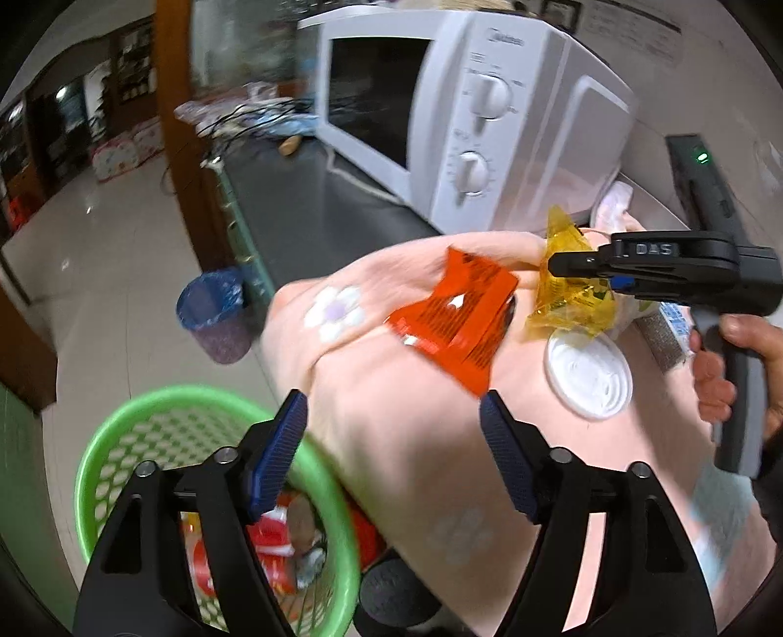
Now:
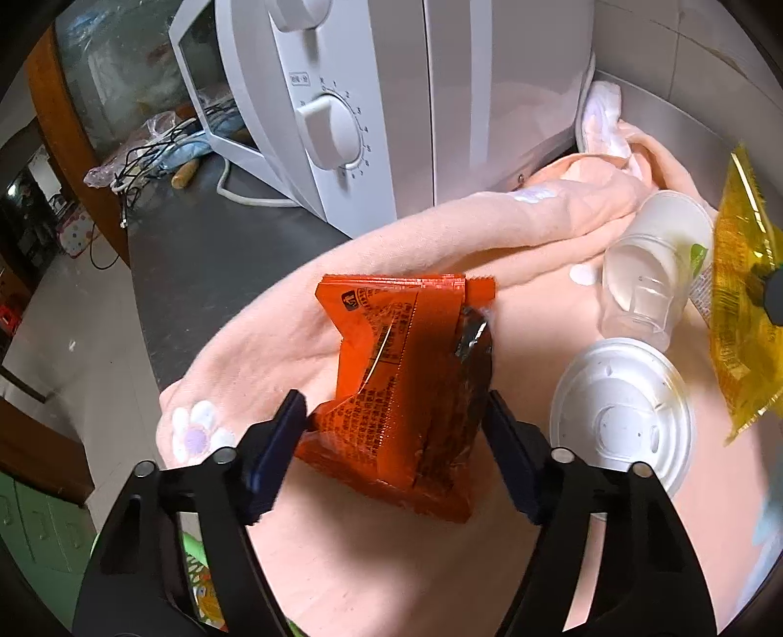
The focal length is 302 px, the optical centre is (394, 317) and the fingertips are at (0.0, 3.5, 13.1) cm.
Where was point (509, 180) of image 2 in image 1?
[542, 231]
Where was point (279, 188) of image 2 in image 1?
[388, 186]
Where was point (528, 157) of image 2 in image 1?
[555, 222]
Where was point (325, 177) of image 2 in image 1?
[446, 193]
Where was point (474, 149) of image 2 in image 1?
[533, 205]
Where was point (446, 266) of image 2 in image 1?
[504, 264]
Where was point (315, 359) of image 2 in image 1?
[422, 289]
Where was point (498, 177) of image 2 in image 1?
[536, 227]
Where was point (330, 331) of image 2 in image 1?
[440, 274]
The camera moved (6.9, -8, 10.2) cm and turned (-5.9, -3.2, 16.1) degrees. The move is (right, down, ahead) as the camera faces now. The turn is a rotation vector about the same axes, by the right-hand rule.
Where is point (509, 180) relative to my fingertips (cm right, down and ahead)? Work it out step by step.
Same point in image 1: (542, 231)
Lens distortion: too large to triangulate
Estimated depth ≈ 19.2 cm
Right of the camera ≈ 8.4 cm
Down from the camera ≈ -9.9 cm
Offset = (right, down, depth) - fingertips = (8.4, -9.9, 19.2) - (0.0, 3.5, 13.1) = (8.4, -13.4, 6.1) cm
Between the fingers? no
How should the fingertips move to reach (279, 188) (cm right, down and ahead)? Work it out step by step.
Same point in image 1: (388, 186)
Lens distortion: too large to triangulate
Estimated depth ≈ 23.9 cm
Right of the camera ≈ -10.3 cm
Down from the camera ≈ -11.5 cm
Offset = (right, down, depth) - fingertips = (-10.3, -11.5, 23.9) - (0.0, 3.5, 13.1) = (-10.3, -15.0, 10.8) cm
Between the fingers? no
